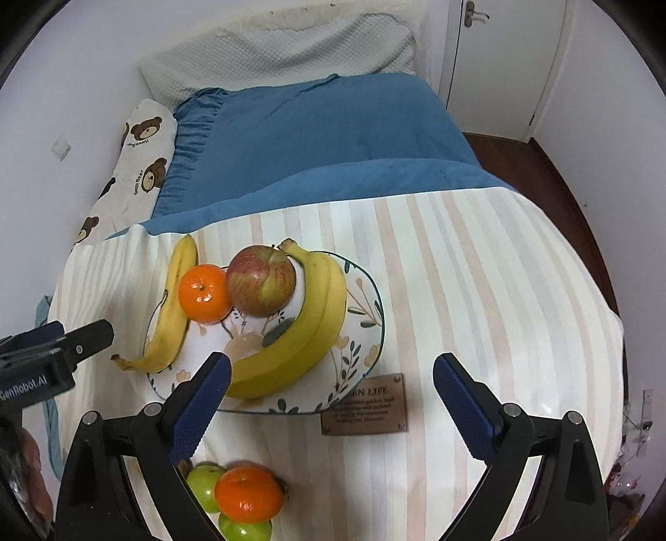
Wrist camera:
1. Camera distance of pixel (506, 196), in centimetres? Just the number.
24.6
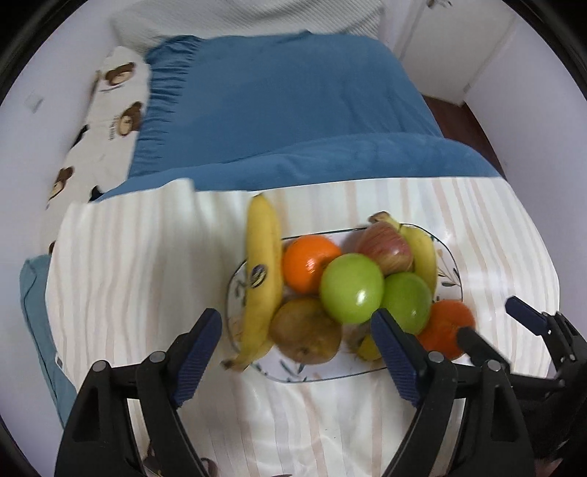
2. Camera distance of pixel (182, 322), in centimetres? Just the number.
20.1
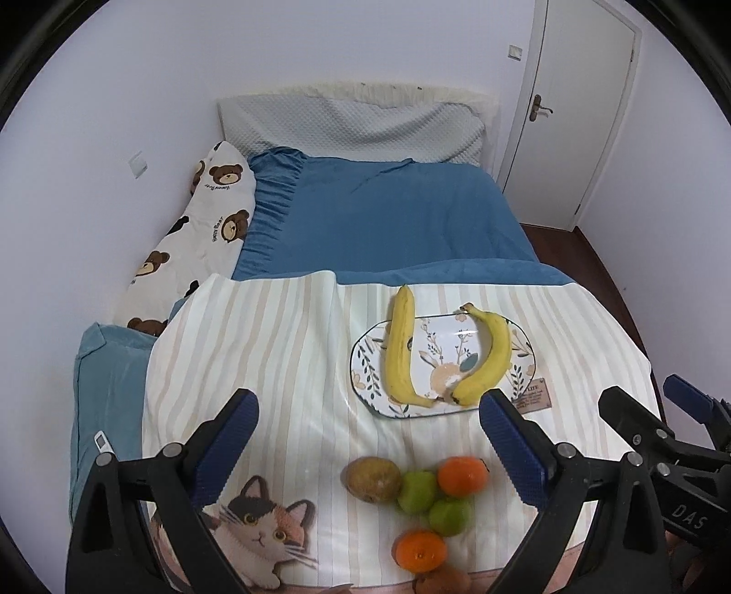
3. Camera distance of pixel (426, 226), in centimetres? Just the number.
101.2
